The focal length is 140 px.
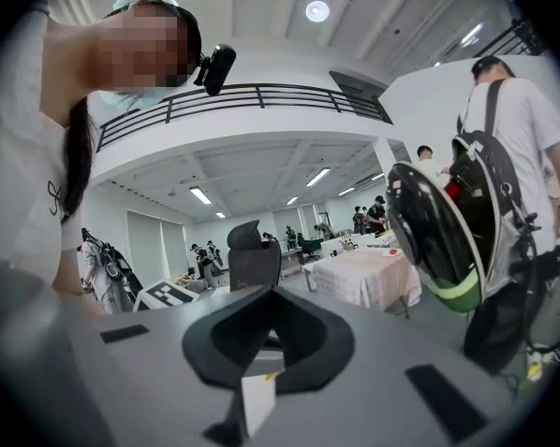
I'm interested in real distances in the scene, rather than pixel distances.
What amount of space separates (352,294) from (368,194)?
5079 millimetres

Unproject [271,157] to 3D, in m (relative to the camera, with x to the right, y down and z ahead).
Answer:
(-0.182, -1.361, 2.743)

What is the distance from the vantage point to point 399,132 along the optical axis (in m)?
2.239

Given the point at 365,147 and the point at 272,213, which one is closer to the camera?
the point at 365,147

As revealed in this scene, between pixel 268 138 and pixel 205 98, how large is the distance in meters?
1.476

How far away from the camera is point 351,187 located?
4.635 metres

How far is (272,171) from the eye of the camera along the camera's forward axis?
3.263m

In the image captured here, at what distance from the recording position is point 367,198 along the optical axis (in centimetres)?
469.9

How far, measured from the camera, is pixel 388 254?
90.6 centimetres

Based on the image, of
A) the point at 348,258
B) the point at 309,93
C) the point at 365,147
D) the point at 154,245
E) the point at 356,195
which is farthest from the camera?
the point at 356,195

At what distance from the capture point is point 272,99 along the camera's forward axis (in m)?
2.027

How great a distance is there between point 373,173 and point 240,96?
184.55 inches

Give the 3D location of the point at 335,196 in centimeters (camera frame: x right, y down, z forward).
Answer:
(204.4, -97.2, 493.7)

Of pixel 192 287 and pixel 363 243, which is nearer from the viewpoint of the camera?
pixel 363 243

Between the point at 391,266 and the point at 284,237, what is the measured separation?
4010 millimetres

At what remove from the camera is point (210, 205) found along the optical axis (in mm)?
4146

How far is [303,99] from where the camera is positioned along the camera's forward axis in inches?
84.04

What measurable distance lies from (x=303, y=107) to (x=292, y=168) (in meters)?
1.364

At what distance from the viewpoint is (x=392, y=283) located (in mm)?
747

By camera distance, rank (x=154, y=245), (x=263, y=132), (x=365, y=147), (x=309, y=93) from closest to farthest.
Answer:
1. (x=263, y=132)
2. (x=309, y=93)
3. (x=365, y=147)
4. (x=154, y=245)

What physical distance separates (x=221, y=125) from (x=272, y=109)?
779mm

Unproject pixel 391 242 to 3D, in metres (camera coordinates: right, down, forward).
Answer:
(1.642, 0.291, 1.763)
